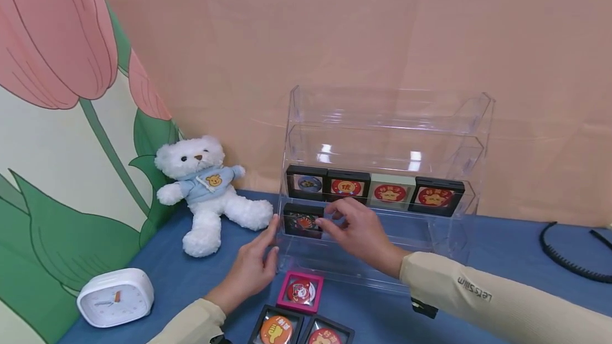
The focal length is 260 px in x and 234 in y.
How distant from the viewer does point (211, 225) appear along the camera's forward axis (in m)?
0.56

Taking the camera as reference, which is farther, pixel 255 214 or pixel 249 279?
pixel 255 214

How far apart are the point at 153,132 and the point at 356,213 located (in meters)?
0.49

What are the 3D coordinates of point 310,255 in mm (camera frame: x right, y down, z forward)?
(10, 202, 568)

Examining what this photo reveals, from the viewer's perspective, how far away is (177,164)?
0.58 m

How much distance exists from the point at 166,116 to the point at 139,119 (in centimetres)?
7.1

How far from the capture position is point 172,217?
25.39 inches

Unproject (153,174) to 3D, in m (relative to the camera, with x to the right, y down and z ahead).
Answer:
(-0.348, 0.007, 0.594)

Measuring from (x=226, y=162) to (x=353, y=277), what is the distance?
452 millimetres

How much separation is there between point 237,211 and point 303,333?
1.006 ft

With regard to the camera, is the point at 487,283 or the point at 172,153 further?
the point at 172,153

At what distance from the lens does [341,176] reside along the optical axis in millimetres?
447

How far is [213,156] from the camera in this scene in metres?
0.62

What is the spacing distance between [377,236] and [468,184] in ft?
0.61

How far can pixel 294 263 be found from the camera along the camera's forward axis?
0.53m

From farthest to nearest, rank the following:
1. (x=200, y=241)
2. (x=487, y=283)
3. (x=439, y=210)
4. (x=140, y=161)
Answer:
(x=140, y=161) > (x=200, y=241) > (x=439, y=210) > (x=487, y=283)

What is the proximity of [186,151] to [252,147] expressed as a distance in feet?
0.52

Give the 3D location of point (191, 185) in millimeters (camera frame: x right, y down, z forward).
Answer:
(-261, 35, 593)

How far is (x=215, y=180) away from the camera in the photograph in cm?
60.5

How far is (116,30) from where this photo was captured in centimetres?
47.5

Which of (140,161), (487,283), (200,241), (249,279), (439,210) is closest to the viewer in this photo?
(487,283)

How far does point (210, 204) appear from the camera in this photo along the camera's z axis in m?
0.60

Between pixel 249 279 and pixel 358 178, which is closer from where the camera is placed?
pixel 249 279
